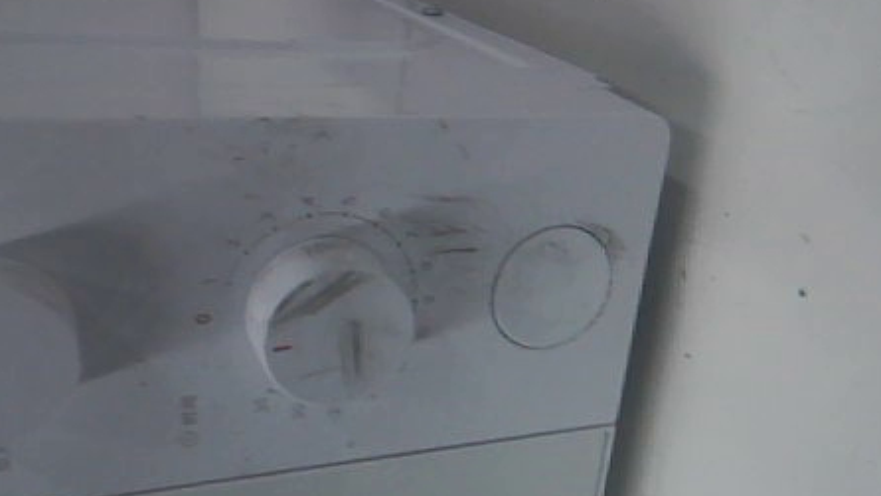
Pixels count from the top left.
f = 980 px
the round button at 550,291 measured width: 3 centimeters
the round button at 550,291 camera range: 26 centimeters
